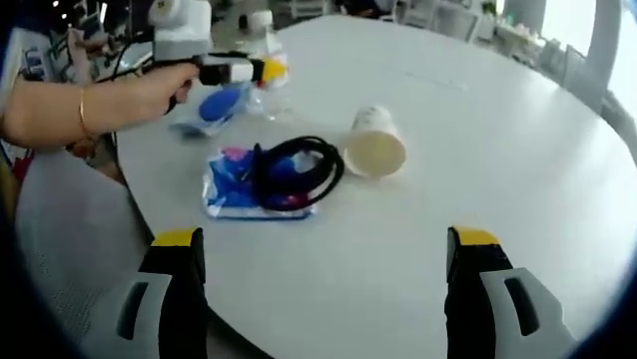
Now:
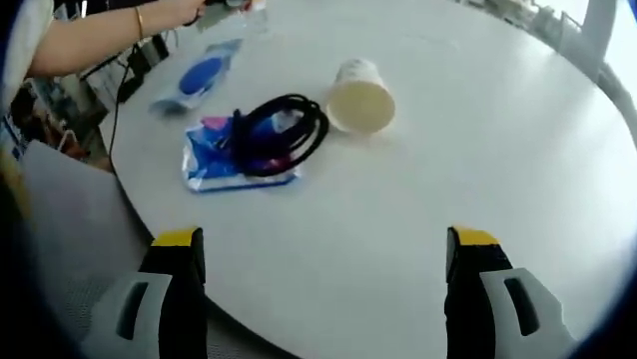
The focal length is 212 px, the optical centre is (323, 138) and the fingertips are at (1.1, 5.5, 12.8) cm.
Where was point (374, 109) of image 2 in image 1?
[387, 157]
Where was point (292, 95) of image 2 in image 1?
[311, 137]
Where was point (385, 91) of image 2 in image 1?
[398, 140]
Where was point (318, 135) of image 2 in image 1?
[334, 177]
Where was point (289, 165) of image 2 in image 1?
[306, 203]
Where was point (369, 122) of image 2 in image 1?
[383, 167]
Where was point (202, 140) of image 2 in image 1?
[223, 170]
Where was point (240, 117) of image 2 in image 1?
[260, 152]
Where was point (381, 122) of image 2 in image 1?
[393, 167]
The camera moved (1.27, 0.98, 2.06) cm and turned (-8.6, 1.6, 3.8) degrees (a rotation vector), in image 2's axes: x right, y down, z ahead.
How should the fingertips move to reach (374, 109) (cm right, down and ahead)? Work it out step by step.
Match in image 1: (387, 157)
Lens distortion: small
With the camera's turn undone = (387, 157) rotated by (8.6, -1.6, -3.8) degrees = (381, 121)
Disparity in y = 121 − 109 = 12 px
Pixels from centre = 121 − 138 = -17 px
Depth = (focal length × move down − pixels from centre × move ahead) ÷ disparity = (212 × 0.98 − (-17) × 2.06) ÷ 12 = (207.76 − (-35.02)) ÷ 12 = 242.78 ÷ 12 = 20.2 cm
Right of the camera = (x − centre x) × depth ÷ focal length = (374 − 323) × 20.2 ÷ 212 = 4.9 cm
Down from the camera = (y − centre y) × depth ÷ focal length = (109 − 138) × 20.2 ÷ 212 = -2.8 cm
Offset = (right, down, depth) − fingertips = (4.9, -2.8, 20.2) − (1.1, 5.5, 12.8) = (3.8, -8.3, 7.4) cm
Would closing now pinch that exact spot? no
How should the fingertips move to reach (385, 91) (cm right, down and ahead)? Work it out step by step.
Match in image 1: (398, 140)
Lens distortion: too large to triangulate
Estimated depth ≈ 19.4 cm
Right of the camera ≈ 6.0 cm
Down from the camera ≈ -4.5 cm
Offset = (right, down, depth) − fingertips = (6.0, -4.5, 19.4) − (1.1, 5.5, 12.8) = (4.9, -10.0, 6.6) cm
Would closing now pinch that exact spot? no
